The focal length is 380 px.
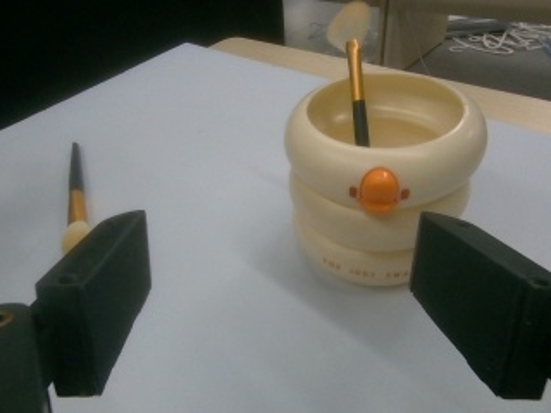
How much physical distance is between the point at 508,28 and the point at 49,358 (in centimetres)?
256.9

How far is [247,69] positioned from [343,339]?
0.386 metres

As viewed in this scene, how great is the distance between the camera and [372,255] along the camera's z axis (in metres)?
0.213

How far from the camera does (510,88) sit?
166.4 centimetres

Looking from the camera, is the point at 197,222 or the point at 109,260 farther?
the point at 197,222

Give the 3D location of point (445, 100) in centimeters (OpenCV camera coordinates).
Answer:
(9.3, -5.8, 21.3)

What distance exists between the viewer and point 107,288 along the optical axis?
71 millimetres

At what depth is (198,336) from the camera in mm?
224

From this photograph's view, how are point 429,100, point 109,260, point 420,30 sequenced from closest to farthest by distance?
point 109,260 → point 429,100 → point 420,30

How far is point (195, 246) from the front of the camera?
0.907 feet

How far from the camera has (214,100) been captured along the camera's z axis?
441 millimetres

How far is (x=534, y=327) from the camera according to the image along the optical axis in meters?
0.071

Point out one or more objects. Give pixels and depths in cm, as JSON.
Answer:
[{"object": "holder", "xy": [384, 202], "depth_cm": 17.5}]

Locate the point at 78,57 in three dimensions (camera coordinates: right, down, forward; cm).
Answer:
(-46.9, -35.5, 85.2)

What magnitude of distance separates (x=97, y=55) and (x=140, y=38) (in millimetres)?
139

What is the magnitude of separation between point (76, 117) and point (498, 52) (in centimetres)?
207.7

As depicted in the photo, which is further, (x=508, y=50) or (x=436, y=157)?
(x=508, y=50)

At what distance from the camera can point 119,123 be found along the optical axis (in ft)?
1.403
